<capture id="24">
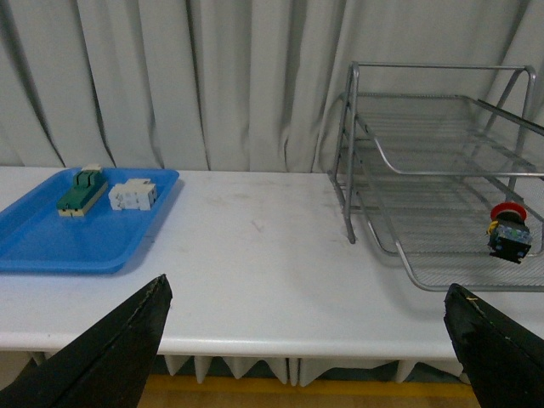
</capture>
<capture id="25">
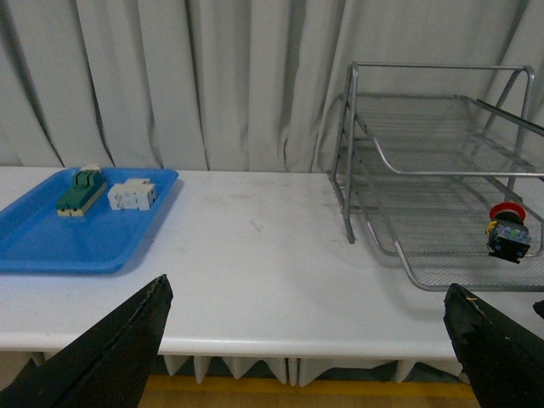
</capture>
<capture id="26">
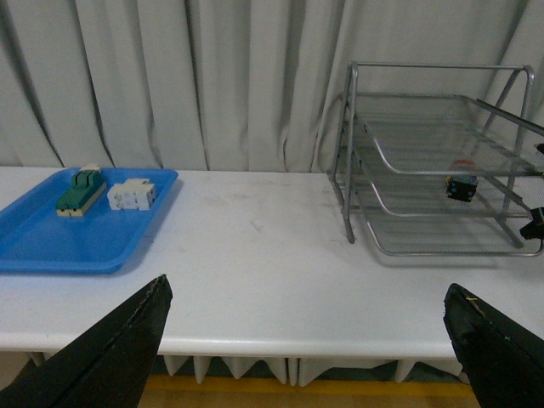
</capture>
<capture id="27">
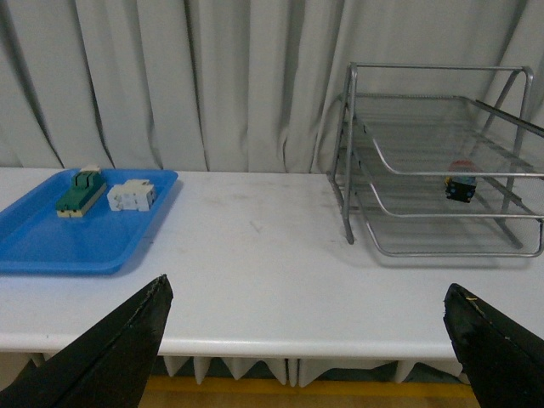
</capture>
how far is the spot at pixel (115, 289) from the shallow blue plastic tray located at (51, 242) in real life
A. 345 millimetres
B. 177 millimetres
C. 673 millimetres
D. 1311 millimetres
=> B.
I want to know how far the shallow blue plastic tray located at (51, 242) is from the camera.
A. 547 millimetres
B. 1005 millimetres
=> A.
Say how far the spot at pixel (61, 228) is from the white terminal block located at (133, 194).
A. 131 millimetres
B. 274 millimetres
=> A.
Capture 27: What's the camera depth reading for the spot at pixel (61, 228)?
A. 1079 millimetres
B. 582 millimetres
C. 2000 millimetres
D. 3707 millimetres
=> B.
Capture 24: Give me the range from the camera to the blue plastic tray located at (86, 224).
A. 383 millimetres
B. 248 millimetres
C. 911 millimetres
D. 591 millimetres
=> D.
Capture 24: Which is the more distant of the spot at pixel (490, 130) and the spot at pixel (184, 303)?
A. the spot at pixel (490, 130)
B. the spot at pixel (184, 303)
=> A.
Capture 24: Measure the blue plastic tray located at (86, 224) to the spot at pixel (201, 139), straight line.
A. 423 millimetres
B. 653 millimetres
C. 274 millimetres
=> C.
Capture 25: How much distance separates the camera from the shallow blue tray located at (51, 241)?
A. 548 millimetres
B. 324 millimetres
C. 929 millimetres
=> A.
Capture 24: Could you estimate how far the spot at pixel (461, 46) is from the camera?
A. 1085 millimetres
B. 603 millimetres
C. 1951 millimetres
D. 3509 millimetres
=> B.
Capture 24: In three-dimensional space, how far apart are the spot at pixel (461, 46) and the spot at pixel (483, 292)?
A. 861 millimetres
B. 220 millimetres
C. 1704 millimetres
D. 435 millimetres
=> D.
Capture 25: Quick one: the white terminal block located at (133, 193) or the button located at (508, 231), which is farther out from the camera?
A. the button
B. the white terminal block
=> B.
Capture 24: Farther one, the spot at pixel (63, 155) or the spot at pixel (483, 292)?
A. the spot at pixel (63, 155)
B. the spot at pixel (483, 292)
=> A.
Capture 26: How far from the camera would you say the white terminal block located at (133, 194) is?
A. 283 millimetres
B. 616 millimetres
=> B.
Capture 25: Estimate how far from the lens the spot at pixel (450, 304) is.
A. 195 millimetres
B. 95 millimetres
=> B.
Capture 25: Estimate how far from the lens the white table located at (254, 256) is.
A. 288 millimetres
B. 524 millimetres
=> B.
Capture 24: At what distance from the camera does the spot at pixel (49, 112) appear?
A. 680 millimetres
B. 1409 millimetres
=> A.
